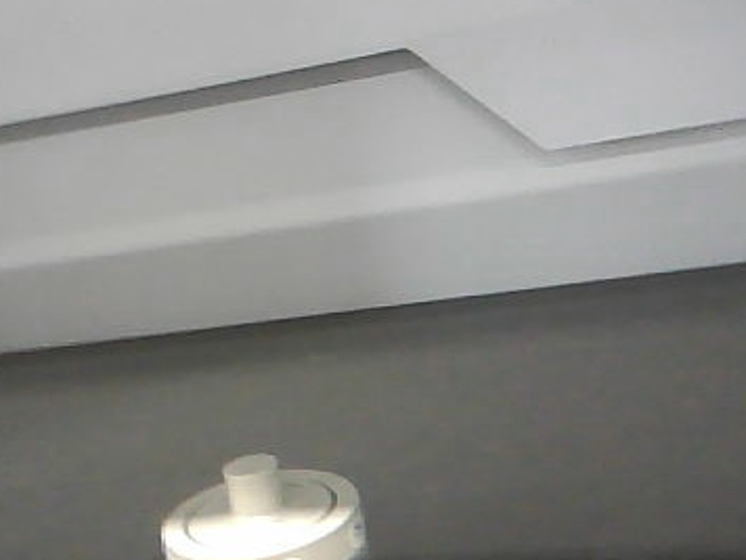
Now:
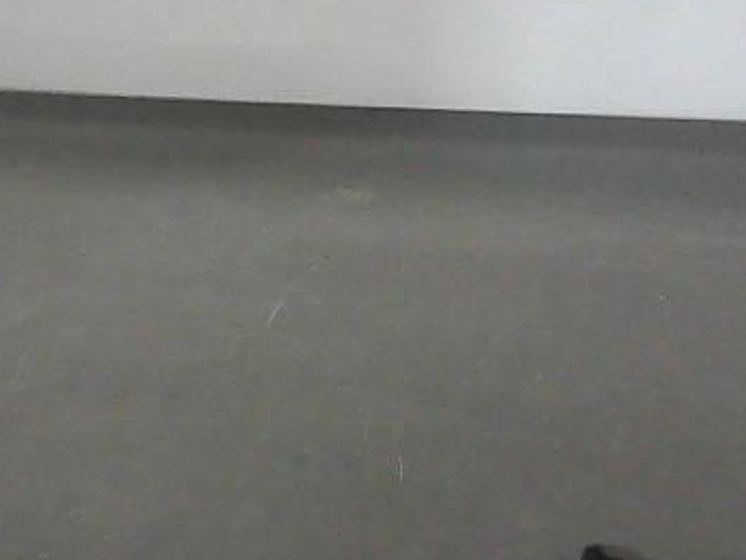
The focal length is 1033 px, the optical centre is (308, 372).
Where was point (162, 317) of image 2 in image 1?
[190, 439]
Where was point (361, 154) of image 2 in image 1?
[324, 338]
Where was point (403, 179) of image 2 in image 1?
[354, 346]
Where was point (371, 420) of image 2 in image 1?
[332, 462]
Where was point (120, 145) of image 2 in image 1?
[151, 360]
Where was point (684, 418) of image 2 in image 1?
[533, 430]
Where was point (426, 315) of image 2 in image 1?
[368, 409]
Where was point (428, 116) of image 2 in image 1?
[372, 311]
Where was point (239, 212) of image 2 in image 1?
[239, 381]
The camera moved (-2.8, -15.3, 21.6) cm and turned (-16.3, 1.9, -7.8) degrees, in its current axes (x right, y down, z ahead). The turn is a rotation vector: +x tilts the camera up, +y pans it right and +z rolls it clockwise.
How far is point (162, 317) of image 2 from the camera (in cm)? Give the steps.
In image 1: (190, 439)
Lens distortion: small
Without the rotation = (190, 439) rotated by (16.3, -1.9, 7.8) degrees = (164, 122)
Parallax in y = 122 - 317 = -195 px
Pixels from centre = 122 - 372 = -250 px
Depth = (focal length * move down - pixels from centre * move ahead) / parallax = (1033 * (-15.3) - (-250) * 21.6) / (-195) = (-15804.9 - (-5400)) / (-195) = -10404.9 / (-195) = 53.4 cm
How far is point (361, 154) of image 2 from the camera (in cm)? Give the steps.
In image 1: (324, 338)
Lens distortion: small
Without the rotation = (324, 338) rotated by (16.3, -1.9, 7.8) degrees = (315, 34)
Parallax in y = 34 - 154 = -120 px
Pixels from centre = 34 - 372 = -338 px
Depth = (focal length * move down - pixels from centre * move ahead) / parallax = (1033 * (-15.3) - (-338) * 21.6) / (-120) = (-15804.9 - (-7300.8)) / (-120) = -8504.1 / (-120) = 70.9 cm
